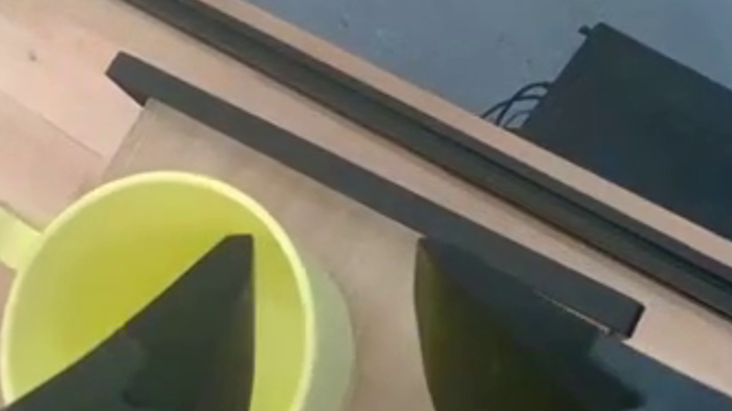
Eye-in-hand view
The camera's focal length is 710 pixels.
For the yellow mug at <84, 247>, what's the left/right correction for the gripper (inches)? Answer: Left: 2.4 inches
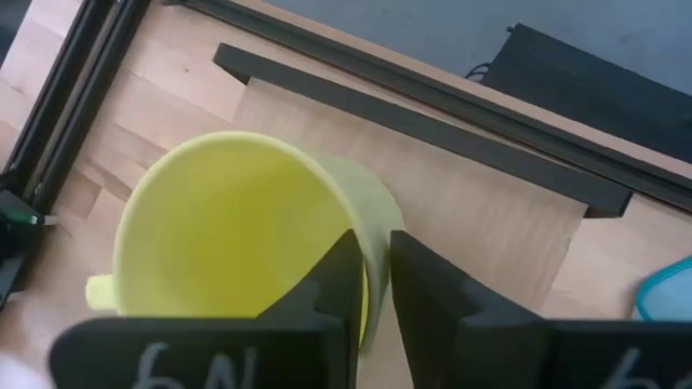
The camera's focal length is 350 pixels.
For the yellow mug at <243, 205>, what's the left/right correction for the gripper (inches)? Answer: Left: 2.0 inches
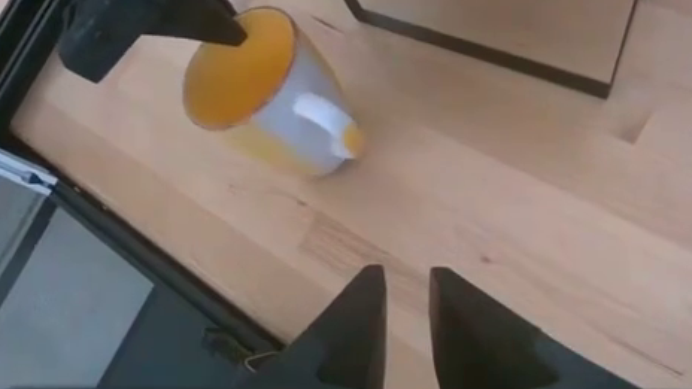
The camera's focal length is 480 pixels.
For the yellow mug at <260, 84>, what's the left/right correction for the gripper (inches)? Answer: Left: 2.9 inches
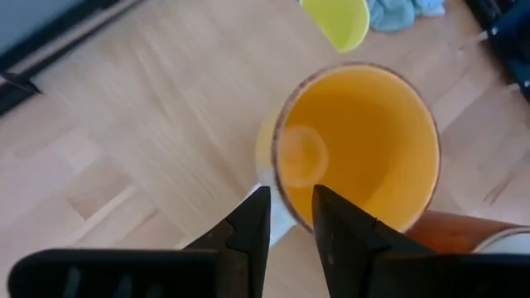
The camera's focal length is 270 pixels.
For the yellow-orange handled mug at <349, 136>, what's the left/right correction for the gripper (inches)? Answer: Right: 1.6 inches
